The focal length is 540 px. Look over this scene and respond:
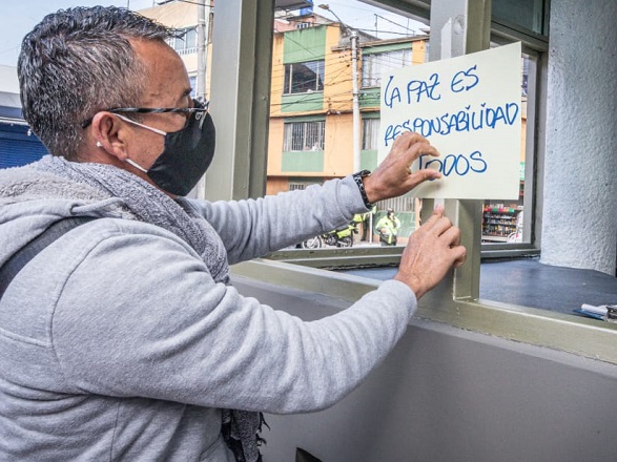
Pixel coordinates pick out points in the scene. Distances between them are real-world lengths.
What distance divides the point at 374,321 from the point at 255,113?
4.25 feet

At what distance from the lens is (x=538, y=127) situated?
3.46m

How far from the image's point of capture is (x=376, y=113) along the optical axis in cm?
2126

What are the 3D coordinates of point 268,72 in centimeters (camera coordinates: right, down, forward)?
(-15, -62, 209)

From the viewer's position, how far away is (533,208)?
11.4 feet

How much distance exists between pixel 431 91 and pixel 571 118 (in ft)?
6.52

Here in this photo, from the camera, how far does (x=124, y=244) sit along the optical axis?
2.84 feet

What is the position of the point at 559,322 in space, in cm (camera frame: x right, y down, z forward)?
(50, 18, 102)

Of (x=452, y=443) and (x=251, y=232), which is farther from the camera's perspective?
(x=251, y=232)

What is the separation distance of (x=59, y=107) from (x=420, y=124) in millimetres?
778

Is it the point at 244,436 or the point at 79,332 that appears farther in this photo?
the point at 244,436

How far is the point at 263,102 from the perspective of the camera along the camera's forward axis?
2.07 metres

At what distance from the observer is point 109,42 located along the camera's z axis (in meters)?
1.02

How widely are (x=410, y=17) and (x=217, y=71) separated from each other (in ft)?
3.55

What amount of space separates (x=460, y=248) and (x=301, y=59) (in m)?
22.1

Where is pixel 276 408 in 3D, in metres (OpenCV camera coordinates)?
(-0.05, 0.29, 0.89)

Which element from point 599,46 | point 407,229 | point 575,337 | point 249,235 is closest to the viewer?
point 575,337

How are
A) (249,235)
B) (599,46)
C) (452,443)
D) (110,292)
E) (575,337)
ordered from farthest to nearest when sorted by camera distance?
(599,46) > (249,235) > (452,443) > (575,337) > (110,292)

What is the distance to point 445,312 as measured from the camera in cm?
127

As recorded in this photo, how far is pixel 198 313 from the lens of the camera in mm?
837

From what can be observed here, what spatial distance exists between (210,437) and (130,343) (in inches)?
12.5

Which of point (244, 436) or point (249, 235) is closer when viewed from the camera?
point (244, 436)

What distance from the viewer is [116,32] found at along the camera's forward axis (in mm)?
1036
